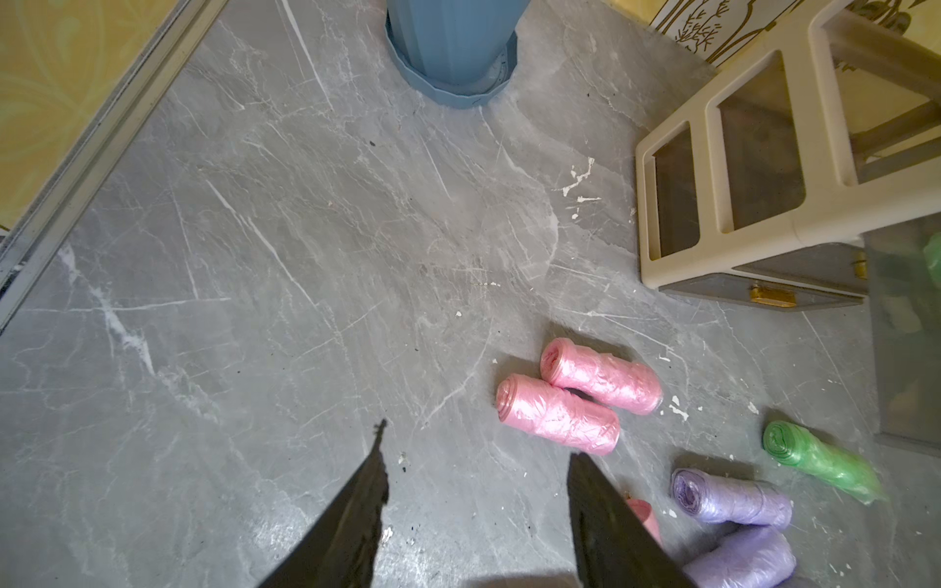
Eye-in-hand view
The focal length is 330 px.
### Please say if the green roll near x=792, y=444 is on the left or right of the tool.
Right!

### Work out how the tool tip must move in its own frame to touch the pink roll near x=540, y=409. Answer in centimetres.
Measured from the fingertips in the end effector's frame, the pink roll near x=540, y=409 lies 5.2 centimeters to the right, 10.7 centimeters down and 12.4 centimeters forward.

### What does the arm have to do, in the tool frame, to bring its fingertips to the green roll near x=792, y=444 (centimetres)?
The gripper should go 30.9 centimeters to the right, 18.5 centimeters down and 15.7 centimeters forward.

